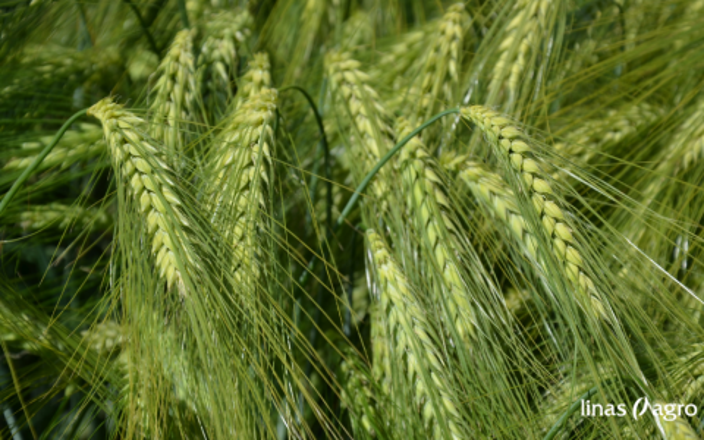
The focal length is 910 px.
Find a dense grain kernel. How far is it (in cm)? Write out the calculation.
Location: (434, 225)
Edges: (402, 119), (470, 336)
Apparent size = √((470 − 402)² + (336 − 119)²) = 227 px
True size ≈ 8.5 cm
Depth = focal length × true size ÷ apparent size = 910 × 8.5 ÷ 227 = 34.1 cm
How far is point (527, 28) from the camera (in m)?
0.398
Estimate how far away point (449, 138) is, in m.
0.386
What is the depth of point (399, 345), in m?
0.332
